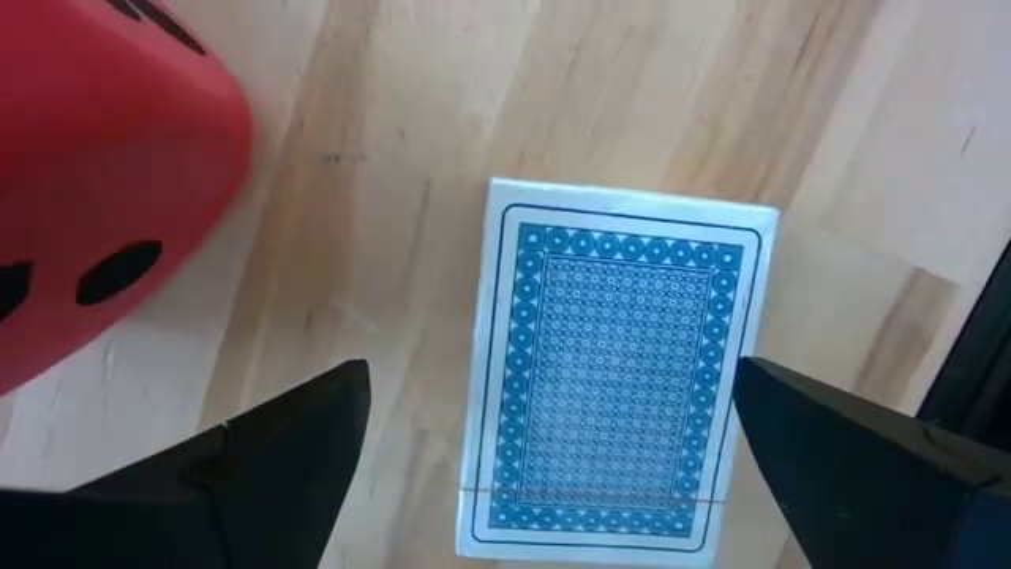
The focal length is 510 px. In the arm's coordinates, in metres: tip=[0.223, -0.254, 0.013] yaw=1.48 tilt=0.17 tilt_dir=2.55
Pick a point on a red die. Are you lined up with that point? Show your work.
Red die: pixel (152, 182)
Going straight down, the gripper lands at: (539, 340)
Error right in the image: about -0.073 m
Error up in the image: about 0.041 m
Image right, in the arm's axes = (cos(yaw), sin(yaw)) = (cos(1.48), sin(1.48)) = (0.091, 0.996)
Image up, in the arm's axes = (-sin(yaw), cos(yaw)) = (-0.996, 0.091)
Move = error right * image right + error up * image up = -0.073 * (0.091, 0.996) + 0.041 * (-0.996, 0.091) = (-0.047, -0.069) m
Target = tip + move = (0.223, -0.254) + (-0.047, -0.069) = (0.176, -0.323) m
Length of the move = sqrt((-0.047)^2 + (-0.069)^2) = 0.083 m
Lined up (within 0.02 m)? 0.083 >= 0.02, so no
